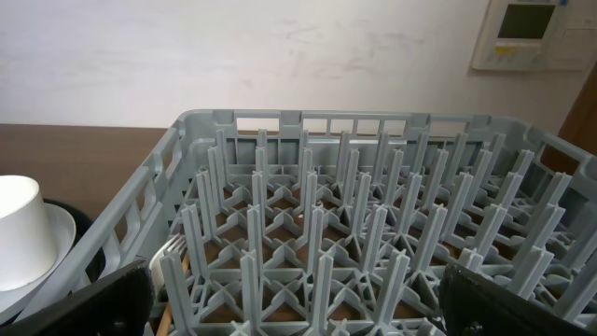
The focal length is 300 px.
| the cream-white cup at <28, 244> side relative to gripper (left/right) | left |
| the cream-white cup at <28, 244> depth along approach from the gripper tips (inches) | 5 |
